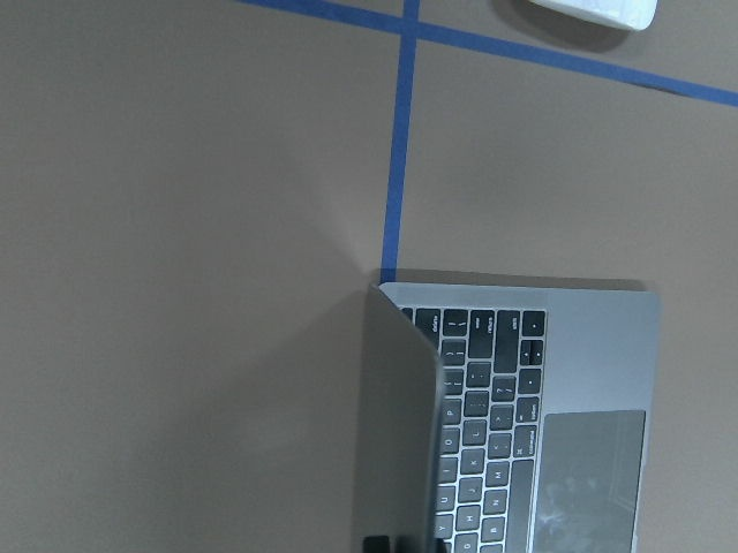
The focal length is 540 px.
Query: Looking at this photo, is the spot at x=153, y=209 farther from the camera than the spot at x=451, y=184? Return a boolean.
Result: false
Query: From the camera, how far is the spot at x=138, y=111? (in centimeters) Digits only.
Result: 28.0
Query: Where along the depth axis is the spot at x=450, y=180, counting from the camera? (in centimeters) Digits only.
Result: 33.2
